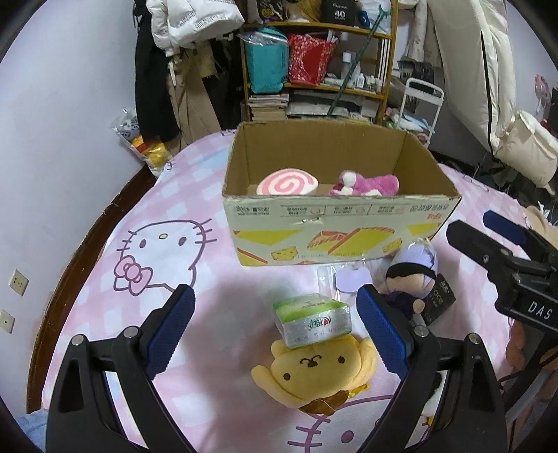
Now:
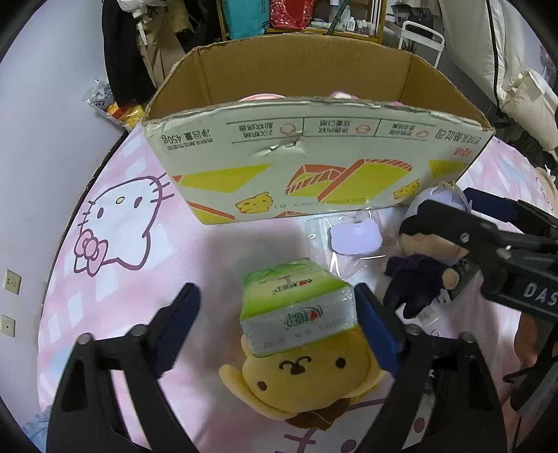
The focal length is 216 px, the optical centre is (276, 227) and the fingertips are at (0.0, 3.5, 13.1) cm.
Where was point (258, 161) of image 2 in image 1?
[293, 227]
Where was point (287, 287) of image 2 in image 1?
[309, 306]
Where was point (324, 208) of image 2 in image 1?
[332, 259]
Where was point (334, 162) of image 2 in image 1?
[341, 229]
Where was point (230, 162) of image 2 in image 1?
[275, 227]
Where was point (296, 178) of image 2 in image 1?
[315, 239]
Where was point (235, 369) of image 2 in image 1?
[265, 368]
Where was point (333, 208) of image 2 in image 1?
[338, 259]
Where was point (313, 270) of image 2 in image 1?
[324, 298]
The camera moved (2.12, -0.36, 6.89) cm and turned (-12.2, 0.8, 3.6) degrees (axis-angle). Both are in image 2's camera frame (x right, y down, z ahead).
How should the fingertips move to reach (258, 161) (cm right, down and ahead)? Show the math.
Same point in image 1: (293, 227)
Lens distortion: small
Without the rotation = (293, 227) rotated by (12.2, -0.8, -3.6) degrees = (289, 179)
Disparity in x = 289 - 258 = 31 px
Pixels from centre = 289 - 276 = 13 px
Depth = (focal length · move right - pixels from centre · move ahead) / disparity = (216 · 2.12 - 13 · 6.89) / 31 = (457.92 - 89.57) / 31 = 368.35 / 31 = 11.9 cm
Right of the camera ≈ -1.0 cm
Down from the camera ≈ -3.8 cm
From the fingertips = (right, down, depth) - fingertips = (-1.0, -3.8, 11.9) - (0.0, 3.5, 13.1) = (-1.0, -7.3, -1.2) cm
Would closing now pinch that exact spot? no
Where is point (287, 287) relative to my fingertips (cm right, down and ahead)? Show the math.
Same point in image 1: (309, 306)
Lens distortion: too large to triangulate
Depth ≈ 10.0 cm
Right of the camera = (x - centre x) · depth / focal length = (287 - 276) · 10.0 / 216 = 0.5 cm
Down from the camera = (y - centre y) · depth / focal length = (287 - 227) · 10.0 / 216 = 2.8 cm
From the fingertips = (right, down, depth) - fingertips = (0.5, 2.8, 10.0) - (0.0, 3.5, 13.1) = (0.5, -0.7, -3.1) cm
Would closing now pinch that exact spot? maybe
